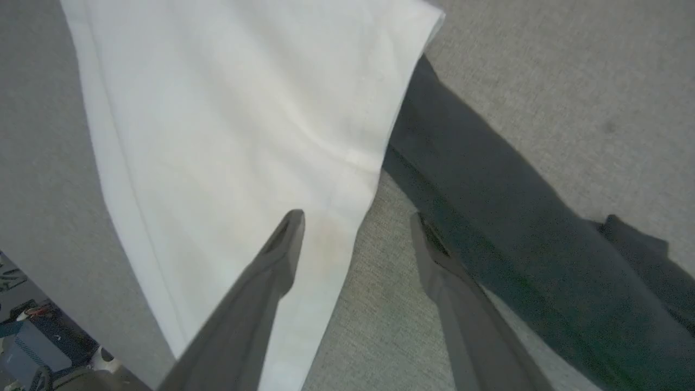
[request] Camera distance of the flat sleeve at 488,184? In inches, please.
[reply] Around 5.5 inches
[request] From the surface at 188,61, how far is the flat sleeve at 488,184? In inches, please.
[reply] Around 7.4 inches
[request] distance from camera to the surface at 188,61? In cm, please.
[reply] Around 16.2 centimetres
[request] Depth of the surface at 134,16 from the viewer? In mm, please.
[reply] Around 164 millimetres
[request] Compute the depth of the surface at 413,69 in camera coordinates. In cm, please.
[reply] Around 14.2 centimetres
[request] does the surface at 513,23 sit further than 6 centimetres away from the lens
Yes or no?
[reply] Yes
